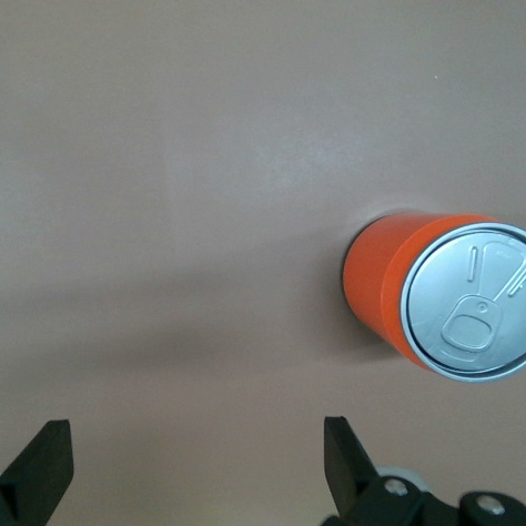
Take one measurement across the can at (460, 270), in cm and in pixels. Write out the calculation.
Actual size ≈ 16.6 cm
Edges: (422, 366), (482, 215)
Size in pixels = √((482 - 422)² + (366 - 215)²) = 162 px
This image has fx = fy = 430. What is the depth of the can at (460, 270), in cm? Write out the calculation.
Depth = focal length × actual size / size in pixels = 430 × 16.6 / 162 = 44.1 cm
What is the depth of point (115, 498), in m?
0.70
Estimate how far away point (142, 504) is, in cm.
70.0
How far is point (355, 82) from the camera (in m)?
0.60
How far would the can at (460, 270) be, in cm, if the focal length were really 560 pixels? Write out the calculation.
Depth = focal length × actual size / size in pixels = 560 × 16.6 / 162 = 57.4 cm
